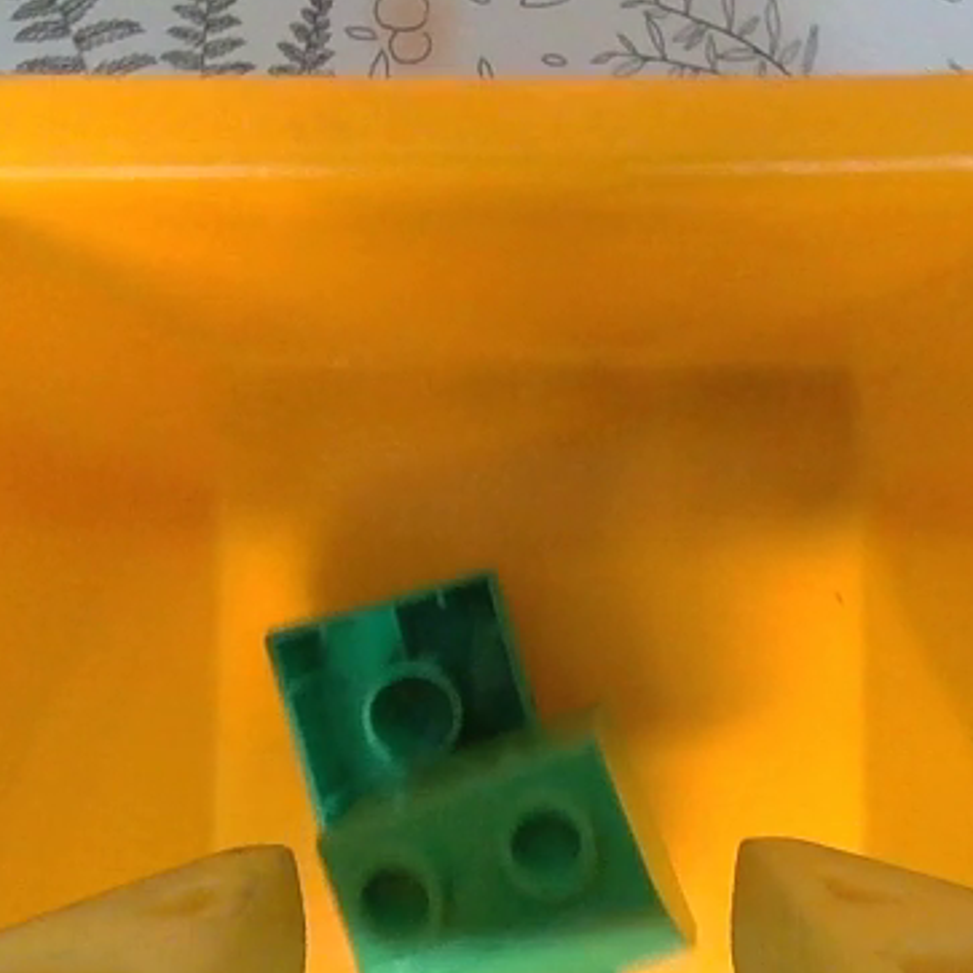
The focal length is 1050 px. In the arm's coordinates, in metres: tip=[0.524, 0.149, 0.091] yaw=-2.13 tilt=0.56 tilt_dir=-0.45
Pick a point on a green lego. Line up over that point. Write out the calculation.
Green lego: pixel (494, 883)
Spot straight below the gripper: (526, 861)
Offset right in the picture ~ -0.003 m
Offset up in the picture ~ -0.002 m
Picture right, in the arm's axes = (cos(yaw), sin(yaw)) = (cos(-2.13), sin(-2.13)) = (-0.531, -0.848)
Picture up, in the arm's axes = (-sin(yaw), cos(yaw)) = (0.848, -0.531)
Move = offset right * picture right + offset up * picture up = -0.003 * (-0.531, -0.848) + (-0.002) * (0.848, -0.531) = (0.000, 0.004) m
Goal = tip + move = (0.524, 0.149) + (0.000, 0.004) = (0.524, 0.153) m
Length of the move = sqrt(0.000**2 + 0.004**2) = 0.004 m
Already lined up (within 0.02 m)? 0.004 < 0.02, so yes
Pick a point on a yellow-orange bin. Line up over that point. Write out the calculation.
Yellow-orange bin: pixel (829, 400)
Spot straight below the gripper: (526, 861)
Offset right in the picture ~ 0.044 m
Offset up in the picture ~ 0.056 m
Picture right, in the arm's axes = (cos(yaw), sin(yaw)) = (cos(-2.13), sin(-2.13)) = (-0.531, -0.848)
Picture up, in the arm's axes = (-sin(yaw), cos(yaw)) = (0.848, -0.531)
Move = offset right * picture right + offset up * picture up = 0.044 * (-0.531, -0.848) + 0.056 * (0.848, -0.531) = (0.024, -0.067) m
Goal = tip + move = (0.524, 0.149) + (0.024, -0.067) = (0.548, 0.082) m
Length of the move = sqrt(0.024**2 + (-0.067)**2) = 0.071 m
Already lined up (within 0.02 m)? 0.071 >= 0.02, so no
